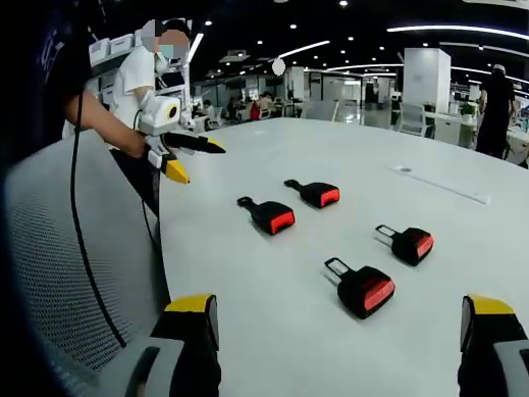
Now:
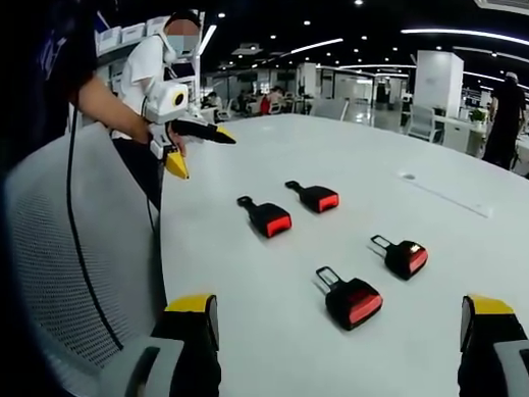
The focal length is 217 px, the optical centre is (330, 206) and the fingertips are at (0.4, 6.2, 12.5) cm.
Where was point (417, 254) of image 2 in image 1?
[423, 240]
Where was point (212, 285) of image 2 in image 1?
[217, 283]
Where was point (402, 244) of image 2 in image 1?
[407, 231]
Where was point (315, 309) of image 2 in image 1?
[327, 300]
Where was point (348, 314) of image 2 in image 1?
[362, 301]
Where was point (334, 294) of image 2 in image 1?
[346, 284]
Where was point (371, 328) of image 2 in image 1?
[385, 314]
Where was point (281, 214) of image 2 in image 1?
[284, 211]
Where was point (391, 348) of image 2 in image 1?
[408, 333]
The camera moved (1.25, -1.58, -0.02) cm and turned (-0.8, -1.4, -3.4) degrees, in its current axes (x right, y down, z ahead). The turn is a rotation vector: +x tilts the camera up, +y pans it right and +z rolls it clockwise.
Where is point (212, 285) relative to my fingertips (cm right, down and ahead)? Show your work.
Same point in image 1: (217, 283)
Lens distortion: too large to triangulate
Depth ~ 24.0 cm
Right of the camera ~ -15.5 cm
Down from the camera ~ 10.3 cm
From the fingertips = (right, down, depth) - fingertips = (-15.5, 10.3, 24.0) - (0.4, 6.2, 12.5) = (-15.9, 4.1, 11.5) cm
Between the fingers? no
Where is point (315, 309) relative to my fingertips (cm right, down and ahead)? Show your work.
Same point in image 1: (327, 300)
Lens distortion: too large to triangulate
Depth ~ 22.7 cm
Right of the camera ~ -1.7 cm
Down from the camera ~ 11.8 cm
From the fingertips = (right, down, depth) - fingertips = (-1.7, 11.8, 22.7) - (0.4, 6.2, 12.5) = (-2.1, 5.6, 10.2) cm
Between the fingers? no
